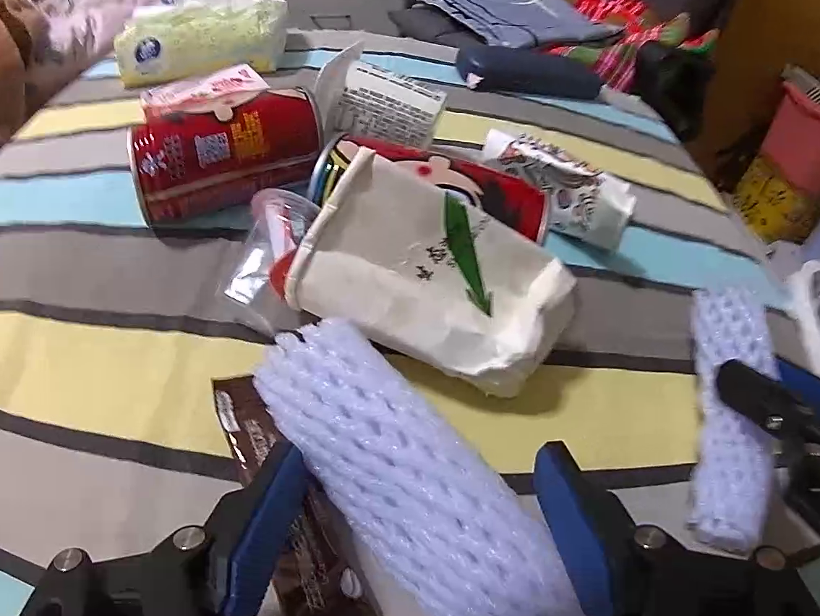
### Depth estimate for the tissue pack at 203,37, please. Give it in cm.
24.3

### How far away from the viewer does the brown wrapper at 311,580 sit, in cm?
10.3

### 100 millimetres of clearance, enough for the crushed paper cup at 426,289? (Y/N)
Y

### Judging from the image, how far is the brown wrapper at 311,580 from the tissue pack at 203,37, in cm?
34.2

